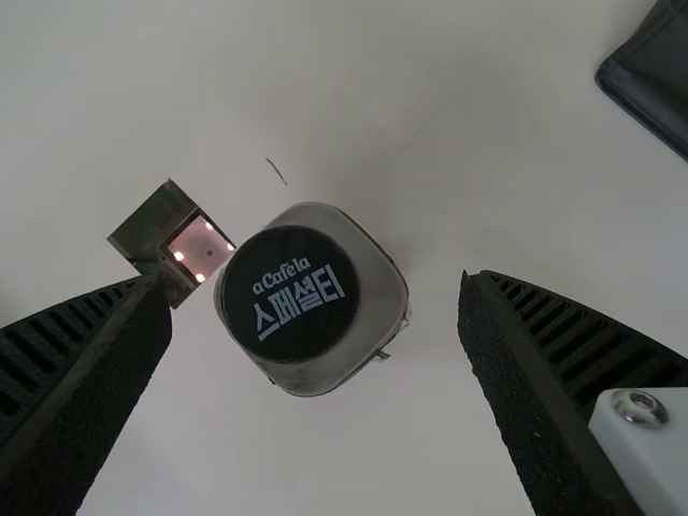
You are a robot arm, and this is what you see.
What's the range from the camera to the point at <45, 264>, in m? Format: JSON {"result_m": 0.286}
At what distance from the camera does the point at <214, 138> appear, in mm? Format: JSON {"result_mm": 292}
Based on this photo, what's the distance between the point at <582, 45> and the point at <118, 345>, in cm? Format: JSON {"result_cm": 33.9}
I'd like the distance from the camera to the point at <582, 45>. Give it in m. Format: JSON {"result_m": 0.292}
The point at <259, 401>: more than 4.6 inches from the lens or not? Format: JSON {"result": true}
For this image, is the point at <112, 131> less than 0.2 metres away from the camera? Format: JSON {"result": false}
